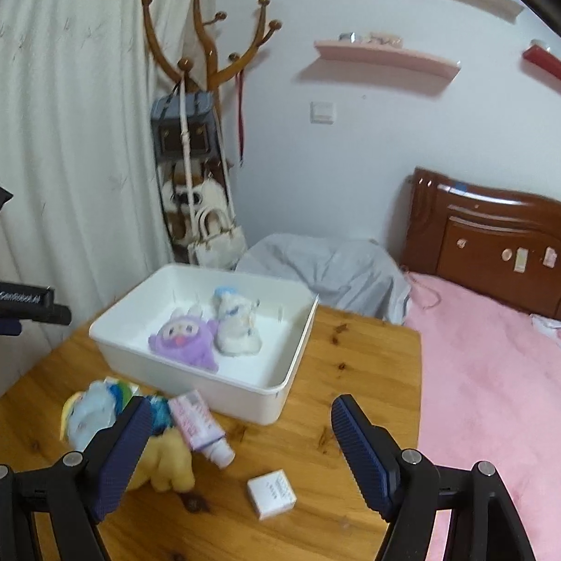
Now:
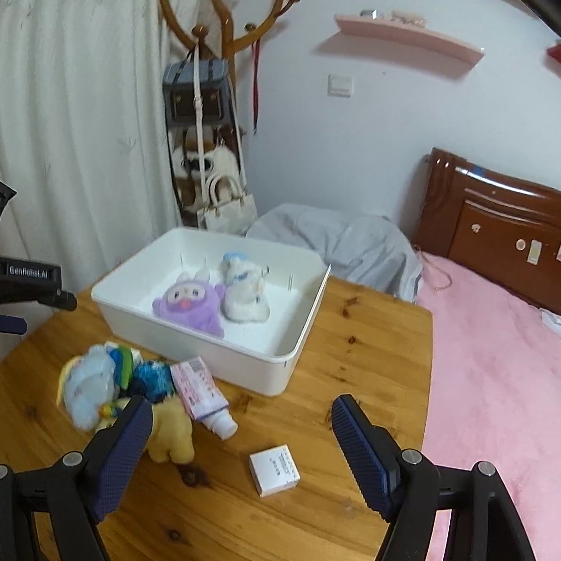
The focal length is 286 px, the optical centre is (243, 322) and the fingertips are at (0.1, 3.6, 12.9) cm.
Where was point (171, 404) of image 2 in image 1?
[171, 436]
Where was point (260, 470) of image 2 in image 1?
[258, 495]
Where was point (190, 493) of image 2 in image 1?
[192, 519]
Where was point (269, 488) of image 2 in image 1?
[267, 511]
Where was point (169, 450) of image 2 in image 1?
[170, 480]
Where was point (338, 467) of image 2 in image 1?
[332, 487]
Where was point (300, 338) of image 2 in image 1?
[291, 368]
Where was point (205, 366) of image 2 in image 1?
[201, 399]
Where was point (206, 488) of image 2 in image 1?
[207, 513]
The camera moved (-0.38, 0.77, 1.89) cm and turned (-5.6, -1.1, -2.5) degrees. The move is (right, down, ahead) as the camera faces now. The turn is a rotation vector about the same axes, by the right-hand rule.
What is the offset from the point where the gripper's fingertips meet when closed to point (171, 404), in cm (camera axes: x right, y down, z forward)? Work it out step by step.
In image 1: (171, 436)
Lens distortion: small
With the camera's turn undone = (171, 436) rotated by (5.6, 1.1, 2.5) degrees = (175, 401)
Parallax in x = 175 − 171 = 4 px, too small to triangulate
Depth by eye ≈ 29.3 cm
Right of the camera ≈ -7.7 cm
Down from the camera ≈ 8.8 cm
From the fingertips = (right, down, depth) − fingertips = (-7.7, 8.8, 29.3) − (0.1, 3.6, 12.9) = (-7.8, 5.2, 16.4) cm
If I closed now, would that point be between the fingertips? no
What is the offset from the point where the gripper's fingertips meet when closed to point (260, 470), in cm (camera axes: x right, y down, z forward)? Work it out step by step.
In image 1: (258, 495)
Lens distortion: too large to triangulate
Depth by eye ≈ 25.0 cm
Right of the camera ≈ 1.7 cm
Down from the camera ≈ 14.3 cm
From the fingertips = (right, down, depth) − fingertips = (1.7, 14.3, 25.0) − (0.1, 3.6, 12.9) = (1.6, 10.7, 12.1) cm
If I closed now, would that point be between the fingertips? no
